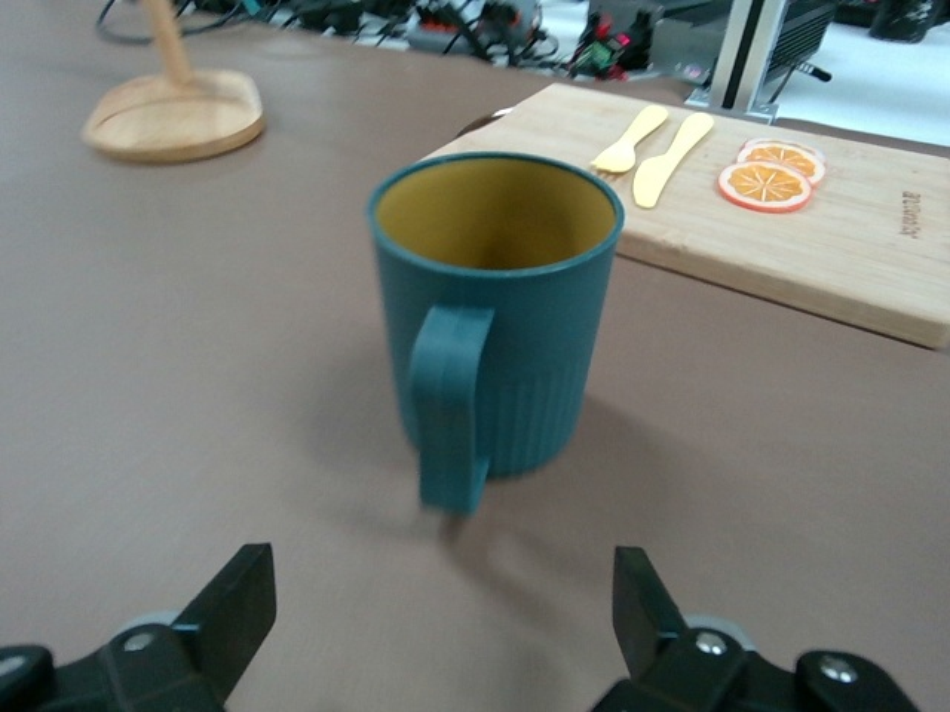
**Question:** Estimate the camera-relative 3D coordinates of the handle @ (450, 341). Units: cm. Axes: x right, y down, z forward.
**Answer:** [-0.8, -0.5, 15.3]

**Question:** Relative to the camera, where is the teal cup? Axes are x right, y down, z forward; units are cm.
**Answer:** [0.7, -4.7, 23.0]

